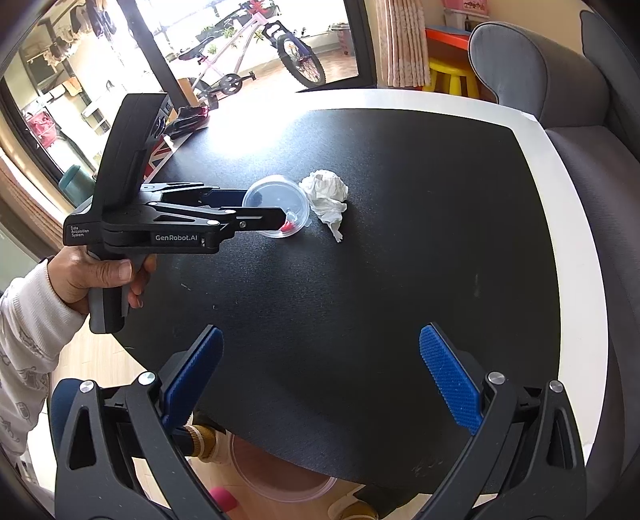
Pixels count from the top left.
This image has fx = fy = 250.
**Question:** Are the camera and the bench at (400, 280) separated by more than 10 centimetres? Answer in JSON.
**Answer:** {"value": true}

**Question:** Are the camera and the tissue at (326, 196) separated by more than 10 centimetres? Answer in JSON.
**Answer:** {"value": true}

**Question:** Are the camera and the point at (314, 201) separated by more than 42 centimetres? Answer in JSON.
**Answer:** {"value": false}

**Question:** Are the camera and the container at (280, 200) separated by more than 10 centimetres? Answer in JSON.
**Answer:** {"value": true}

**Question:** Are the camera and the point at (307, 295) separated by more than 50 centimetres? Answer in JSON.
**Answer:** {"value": false}

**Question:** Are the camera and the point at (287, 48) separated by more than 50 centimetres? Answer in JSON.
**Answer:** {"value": true}

